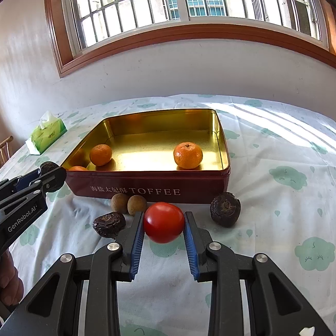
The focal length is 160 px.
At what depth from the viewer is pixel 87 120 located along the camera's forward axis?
1.616 feet

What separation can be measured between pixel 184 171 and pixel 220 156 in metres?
0.113

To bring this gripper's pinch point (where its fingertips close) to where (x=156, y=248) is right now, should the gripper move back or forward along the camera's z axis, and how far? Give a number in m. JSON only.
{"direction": "forward", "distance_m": 0.020}

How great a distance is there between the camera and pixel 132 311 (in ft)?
0.319

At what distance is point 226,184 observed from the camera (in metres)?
0.164

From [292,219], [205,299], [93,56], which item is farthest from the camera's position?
[93,56]

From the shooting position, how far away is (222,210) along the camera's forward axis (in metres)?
0.152

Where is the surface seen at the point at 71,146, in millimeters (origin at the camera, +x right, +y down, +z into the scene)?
(-251, -60, 360)

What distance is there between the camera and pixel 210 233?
152 millimetres

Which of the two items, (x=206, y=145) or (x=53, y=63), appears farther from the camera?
(x=53, y=63)

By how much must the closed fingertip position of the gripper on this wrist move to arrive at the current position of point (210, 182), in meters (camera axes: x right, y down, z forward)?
(0.046, -0.028, 0.033)

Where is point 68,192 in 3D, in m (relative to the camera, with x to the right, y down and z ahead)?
(-0.165, 0.040, 0.227)

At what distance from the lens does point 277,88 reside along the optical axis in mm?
469

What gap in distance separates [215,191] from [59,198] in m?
0.239

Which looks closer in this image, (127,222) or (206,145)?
(127,222)

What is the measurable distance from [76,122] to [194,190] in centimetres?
55.4

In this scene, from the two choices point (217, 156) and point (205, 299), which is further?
point (217, 156)

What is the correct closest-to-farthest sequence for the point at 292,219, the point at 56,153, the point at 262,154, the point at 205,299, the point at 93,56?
the point at 205,299 → the point at 292,219 → the point at 262,154 → the point at 56,153 → the point at 93,56

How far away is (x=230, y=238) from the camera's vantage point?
0.143m

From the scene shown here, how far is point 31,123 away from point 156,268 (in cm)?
174.8

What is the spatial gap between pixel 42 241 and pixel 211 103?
1.682 ft

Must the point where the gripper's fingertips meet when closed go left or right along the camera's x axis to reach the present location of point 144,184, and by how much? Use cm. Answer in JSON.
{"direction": "left", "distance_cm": 2.4}

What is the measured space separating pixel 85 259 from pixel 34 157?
0.485 meters

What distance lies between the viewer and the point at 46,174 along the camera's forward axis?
13.8cm

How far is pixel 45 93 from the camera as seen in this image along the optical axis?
0.820 meters

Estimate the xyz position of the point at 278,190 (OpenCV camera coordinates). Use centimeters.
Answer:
(15.0, 2.8, 17.7)

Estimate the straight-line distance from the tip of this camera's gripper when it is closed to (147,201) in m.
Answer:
0.074
